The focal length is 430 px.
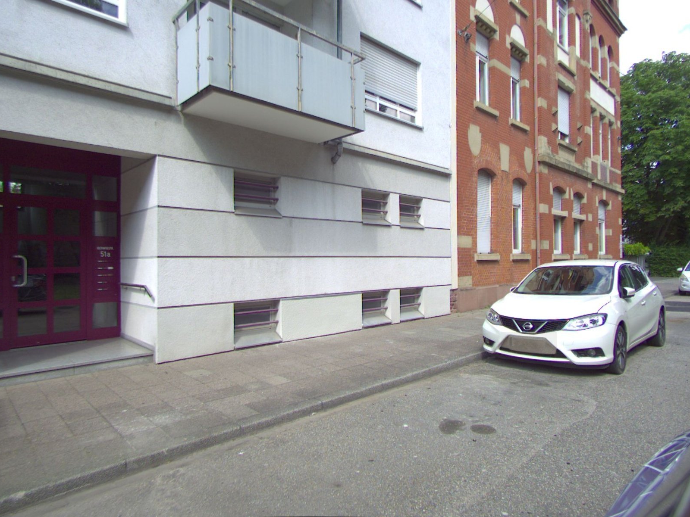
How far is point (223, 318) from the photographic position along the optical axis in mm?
6467

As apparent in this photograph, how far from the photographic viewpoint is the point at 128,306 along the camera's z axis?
261 inches

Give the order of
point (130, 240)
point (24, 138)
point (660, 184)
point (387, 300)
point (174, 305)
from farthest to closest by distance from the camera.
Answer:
point (660, 184)
point (387, 300)
point (130, 240)
point (174, 305)
point (24, 138)

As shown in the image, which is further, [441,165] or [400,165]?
[441,165]

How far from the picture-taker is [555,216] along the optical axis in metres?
16.2

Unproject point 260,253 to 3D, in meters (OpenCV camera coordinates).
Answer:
(-1.41, -0.07, 7.00)

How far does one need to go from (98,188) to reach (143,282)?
9.75 feet

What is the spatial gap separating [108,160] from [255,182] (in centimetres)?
239

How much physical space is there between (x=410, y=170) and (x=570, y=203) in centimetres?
970

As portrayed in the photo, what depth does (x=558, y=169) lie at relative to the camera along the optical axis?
624 inches

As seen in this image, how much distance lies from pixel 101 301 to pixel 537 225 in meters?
13.5

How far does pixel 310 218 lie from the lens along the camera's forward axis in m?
7.75

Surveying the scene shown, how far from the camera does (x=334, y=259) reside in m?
8.19

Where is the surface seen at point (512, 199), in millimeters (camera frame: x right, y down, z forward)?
(5121, -1743, 13595)

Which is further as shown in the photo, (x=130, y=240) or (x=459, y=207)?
(x=459, y=207)

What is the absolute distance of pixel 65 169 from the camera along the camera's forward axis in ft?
20.5

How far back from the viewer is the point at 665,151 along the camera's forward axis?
32.4 m

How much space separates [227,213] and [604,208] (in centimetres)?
2037

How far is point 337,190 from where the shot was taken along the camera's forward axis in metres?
8.27

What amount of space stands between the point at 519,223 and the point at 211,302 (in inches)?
463

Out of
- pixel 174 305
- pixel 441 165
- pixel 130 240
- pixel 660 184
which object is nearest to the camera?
pixel 174 305

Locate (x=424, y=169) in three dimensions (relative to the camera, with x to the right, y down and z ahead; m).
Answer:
(1.88, -2.06, 10.39)

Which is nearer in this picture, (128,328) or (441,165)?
(128,328)
